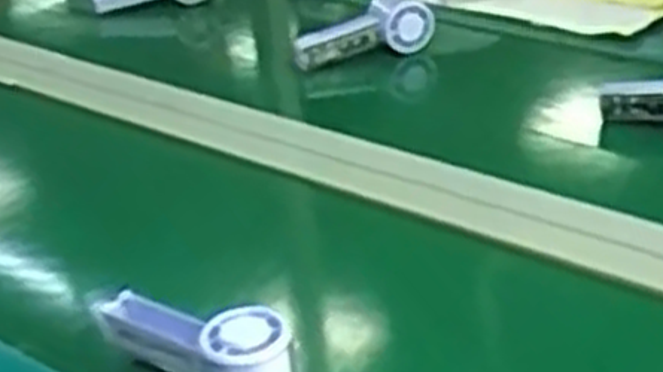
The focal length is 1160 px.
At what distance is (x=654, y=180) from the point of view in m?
1.115

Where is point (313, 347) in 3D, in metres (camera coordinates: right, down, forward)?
(-0.032, 0.296, 2.134)

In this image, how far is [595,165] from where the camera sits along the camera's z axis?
1147 millimetres

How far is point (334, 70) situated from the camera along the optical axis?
1346 mm

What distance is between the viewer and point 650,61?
1.278 meters

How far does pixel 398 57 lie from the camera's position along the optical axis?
1337mm

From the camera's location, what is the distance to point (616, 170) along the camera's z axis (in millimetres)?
1135

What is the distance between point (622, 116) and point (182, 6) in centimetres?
70.3

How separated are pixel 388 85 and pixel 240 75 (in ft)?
1.351

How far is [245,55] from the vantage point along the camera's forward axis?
1691 mm

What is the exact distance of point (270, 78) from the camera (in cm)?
174.2

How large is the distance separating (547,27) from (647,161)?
0.267 m

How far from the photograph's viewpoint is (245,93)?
1748mm

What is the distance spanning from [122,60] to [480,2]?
0.554 meters

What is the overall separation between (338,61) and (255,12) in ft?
1.122

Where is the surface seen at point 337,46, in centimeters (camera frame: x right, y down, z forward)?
(0.7, -15.9, 132.5)

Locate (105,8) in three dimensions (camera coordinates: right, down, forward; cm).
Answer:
(-30.2, -23.8, 157.2)
